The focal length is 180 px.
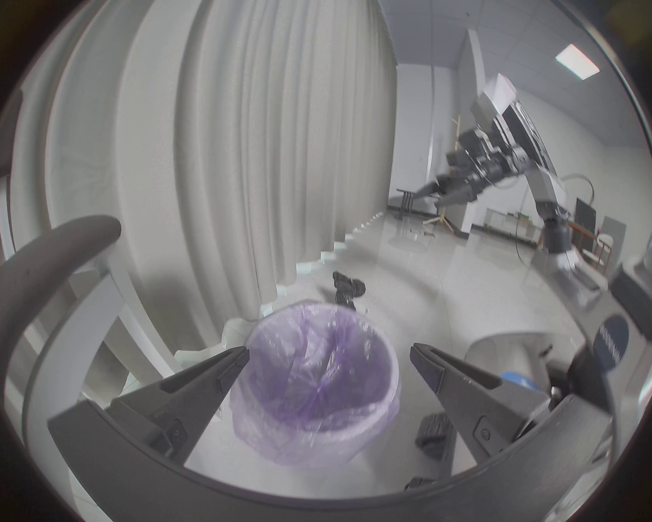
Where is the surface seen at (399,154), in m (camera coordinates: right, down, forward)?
(1.141, -1.620, 2.302)

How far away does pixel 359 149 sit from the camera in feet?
3.698

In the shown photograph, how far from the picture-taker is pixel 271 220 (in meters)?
0.625

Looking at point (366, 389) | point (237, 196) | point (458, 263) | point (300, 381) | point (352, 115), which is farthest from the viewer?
point (458, 263)

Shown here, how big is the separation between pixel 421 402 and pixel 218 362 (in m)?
0.509

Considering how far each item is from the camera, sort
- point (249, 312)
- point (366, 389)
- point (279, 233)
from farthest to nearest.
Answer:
point (279, 233)
point (249, 312)
point (366, 389)

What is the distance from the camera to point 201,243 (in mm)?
405

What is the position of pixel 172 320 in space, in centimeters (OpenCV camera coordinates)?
(-38.9, 15.2, 35.5)

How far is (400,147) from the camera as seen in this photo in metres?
2.253

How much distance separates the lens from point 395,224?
6.470 feet

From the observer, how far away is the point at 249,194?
46.2 cm

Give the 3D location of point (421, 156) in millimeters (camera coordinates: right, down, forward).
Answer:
(1456, -1558, 2187)

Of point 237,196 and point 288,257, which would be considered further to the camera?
point 288,257

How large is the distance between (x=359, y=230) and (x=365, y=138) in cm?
81.8

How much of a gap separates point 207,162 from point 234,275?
307 mm

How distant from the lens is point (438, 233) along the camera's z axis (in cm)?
175.5

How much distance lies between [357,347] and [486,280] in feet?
3.701

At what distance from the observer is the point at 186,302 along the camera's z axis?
360 millimetres

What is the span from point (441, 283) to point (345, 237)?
32.75 inches

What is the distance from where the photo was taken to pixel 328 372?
0.309 metres

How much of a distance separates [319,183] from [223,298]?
2.061 ft

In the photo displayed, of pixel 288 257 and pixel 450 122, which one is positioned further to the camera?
pixel 450 122

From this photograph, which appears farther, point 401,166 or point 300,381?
point 401,166
